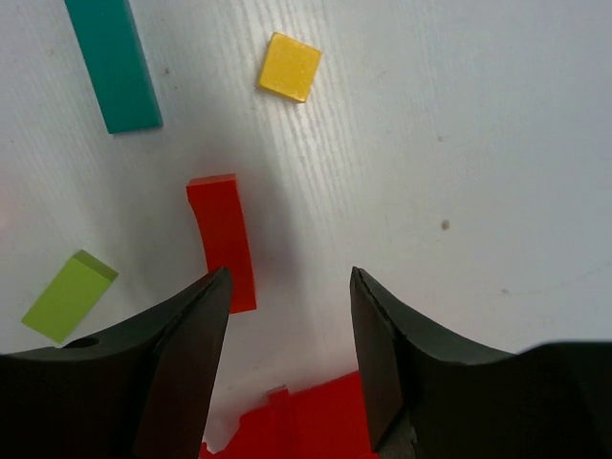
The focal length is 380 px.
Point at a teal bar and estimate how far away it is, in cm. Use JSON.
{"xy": [102, 23], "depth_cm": 17.0}
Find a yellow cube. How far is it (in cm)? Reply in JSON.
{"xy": [292, 61], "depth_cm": 17.8}
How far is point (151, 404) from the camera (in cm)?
7.4
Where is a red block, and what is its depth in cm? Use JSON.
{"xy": [213, 196], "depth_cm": 19.4}
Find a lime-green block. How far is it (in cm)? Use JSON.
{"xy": [77, 287], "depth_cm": 20.6}
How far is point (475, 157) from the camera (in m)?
0.233
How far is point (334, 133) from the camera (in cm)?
21.4
